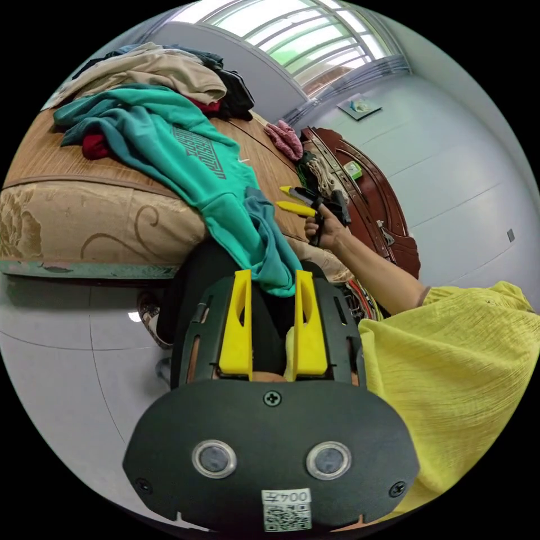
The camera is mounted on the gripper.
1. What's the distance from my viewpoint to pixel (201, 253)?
313 millimetres
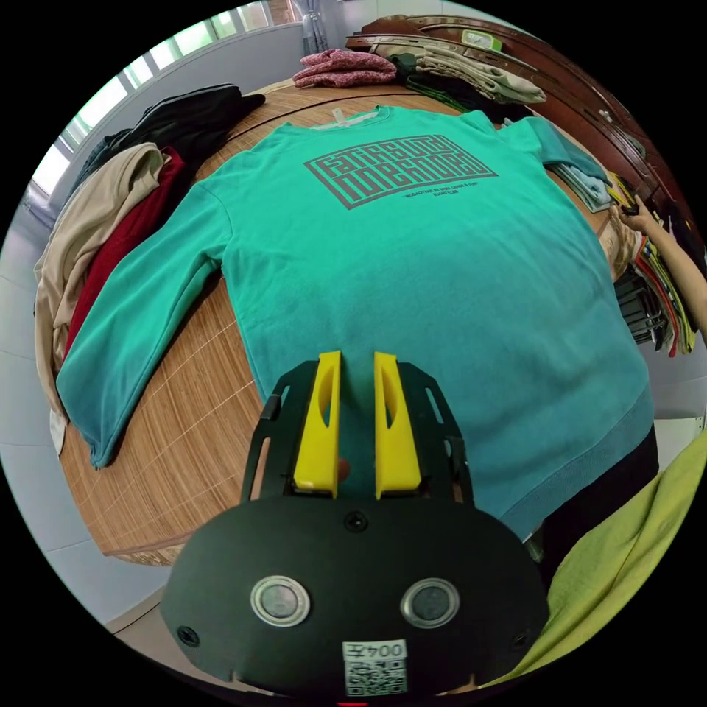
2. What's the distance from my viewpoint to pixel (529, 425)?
156 millimetres
